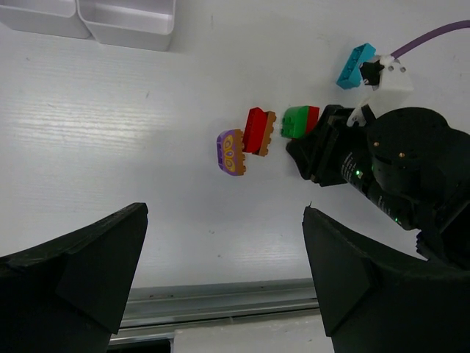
<question>In the left-right direction, how far is the white tray at (149, 22) from the fingers? Answer in a sentence.</question>
<answer>The left/right displacement of the white tray at (149, 22) relative to the tool tip is 10.6 cm left.</answer>
<question>How far left/right must the TCP travel to sit in line with the green brick? Answer in a sentence.</question>
<answer>The arm's lateral step to align the jaws with the green brick is 8.9 cm right.</answer>
<question>In gripper-forward terms, how far away is the white tray at (149, 22) from the tips? Answer in a sentence.</question>
<answer>Ignoring sideways offset, the white tray at (149, 22) is ahead of the fingertips along the gripper's axis by 30.5 cm.</answer>
